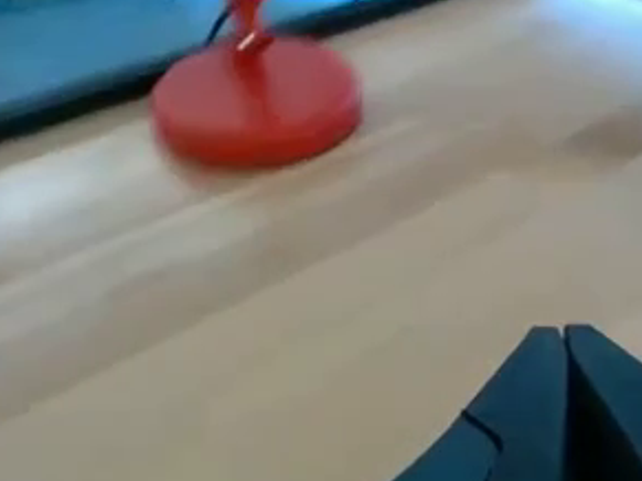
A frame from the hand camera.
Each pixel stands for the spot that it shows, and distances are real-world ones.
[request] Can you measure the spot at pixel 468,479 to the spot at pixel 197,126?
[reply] About 46.0cm
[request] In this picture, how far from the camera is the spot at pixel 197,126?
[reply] About 50.0cm
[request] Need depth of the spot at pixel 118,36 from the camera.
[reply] About 286.1cm
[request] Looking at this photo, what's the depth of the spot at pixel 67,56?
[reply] About 275.2cm
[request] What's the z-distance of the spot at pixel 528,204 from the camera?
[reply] About 44.2cm
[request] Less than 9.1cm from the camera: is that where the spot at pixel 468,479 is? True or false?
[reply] True
